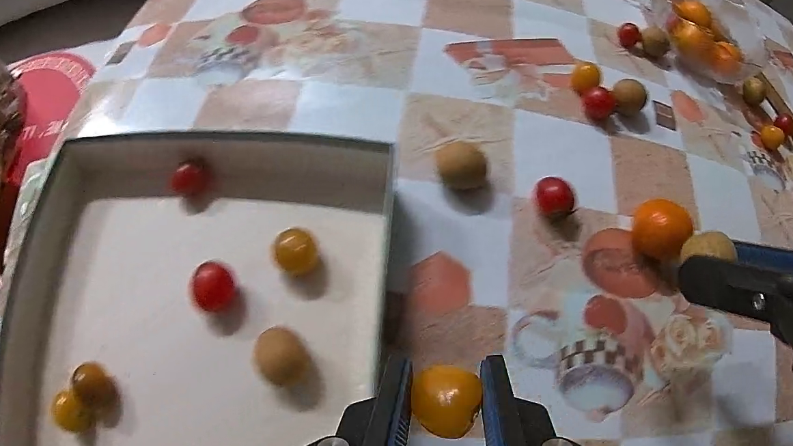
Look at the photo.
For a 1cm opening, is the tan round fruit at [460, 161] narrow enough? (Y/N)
N
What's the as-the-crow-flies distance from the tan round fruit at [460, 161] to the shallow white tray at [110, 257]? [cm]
around 20.3cm
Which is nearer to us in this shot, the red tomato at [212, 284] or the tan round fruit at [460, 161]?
the red tomato
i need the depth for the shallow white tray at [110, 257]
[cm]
around 18.1cm
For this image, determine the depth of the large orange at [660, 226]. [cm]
around 20.5cm
